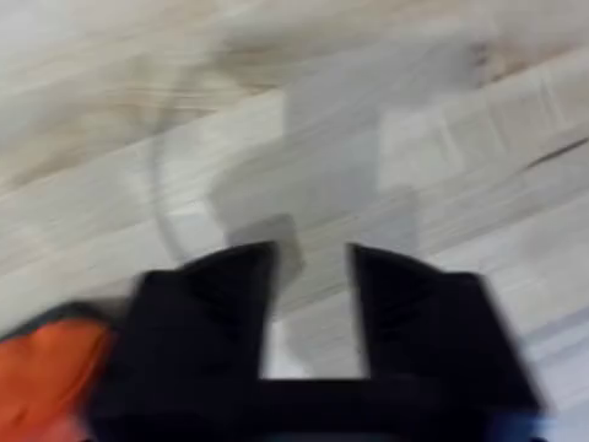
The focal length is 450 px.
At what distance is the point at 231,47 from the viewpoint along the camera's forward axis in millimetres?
273

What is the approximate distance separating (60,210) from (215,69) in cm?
13.0

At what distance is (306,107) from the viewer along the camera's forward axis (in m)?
0.281

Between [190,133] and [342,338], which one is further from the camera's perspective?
[342,338]

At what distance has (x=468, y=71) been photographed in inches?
11.14

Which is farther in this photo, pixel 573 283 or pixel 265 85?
pixel 573 283

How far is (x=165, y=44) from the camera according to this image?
10.63 inches

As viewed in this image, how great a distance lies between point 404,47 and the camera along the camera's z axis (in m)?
0.278

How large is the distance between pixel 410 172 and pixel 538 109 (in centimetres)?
9.4

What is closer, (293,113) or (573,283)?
(293,113)

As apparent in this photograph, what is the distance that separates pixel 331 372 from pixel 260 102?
187mm

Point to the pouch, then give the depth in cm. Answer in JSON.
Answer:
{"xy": [14, 373], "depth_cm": 25.1}

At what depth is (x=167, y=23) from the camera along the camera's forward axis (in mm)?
268

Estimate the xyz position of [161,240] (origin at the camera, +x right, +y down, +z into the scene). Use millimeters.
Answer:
(-85, 12, 290)

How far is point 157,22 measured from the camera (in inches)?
10.54

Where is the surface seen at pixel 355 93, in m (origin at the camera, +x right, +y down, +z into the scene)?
(0.038, -0.080, 0.281)

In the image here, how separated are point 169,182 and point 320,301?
0.125 m

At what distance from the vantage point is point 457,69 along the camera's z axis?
28.2 centimetres
